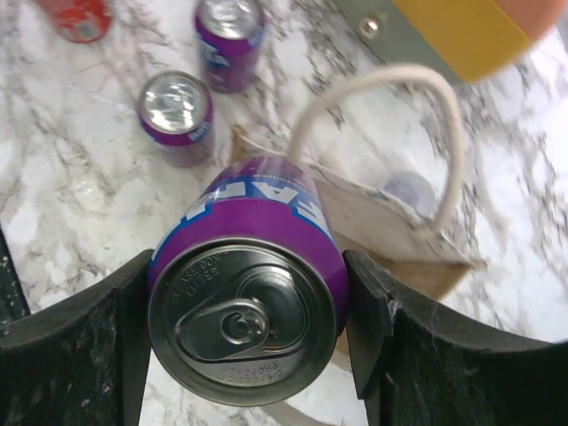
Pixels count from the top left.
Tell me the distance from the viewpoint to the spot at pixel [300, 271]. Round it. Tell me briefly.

It's about 0.11 m away.

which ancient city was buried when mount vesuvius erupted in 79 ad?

pompeii

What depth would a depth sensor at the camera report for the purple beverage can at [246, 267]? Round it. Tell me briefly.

It's 0.11 m away.

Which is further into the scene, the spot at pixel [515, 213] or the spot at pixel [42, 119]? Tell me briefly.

The spot at pixel [515, 213] is further.

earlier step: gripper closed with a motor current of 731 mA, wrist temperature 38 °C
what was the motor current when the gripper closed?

731 mA

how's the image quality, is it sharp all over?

no, a bit soft and grainy

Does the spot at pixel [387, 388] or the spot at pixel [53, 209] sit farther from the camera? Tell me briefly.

The spot at pixel [53, 209] sits farther back.

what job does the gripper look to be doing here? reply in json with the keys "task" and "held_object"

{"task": "moving a drink can over a bag or basket with a handle", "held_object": "purple can"}

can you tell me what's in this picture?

a black gripper holds a purple can above a pale bag or basket with a handle, with more cans standing on a marble-patterned surface.

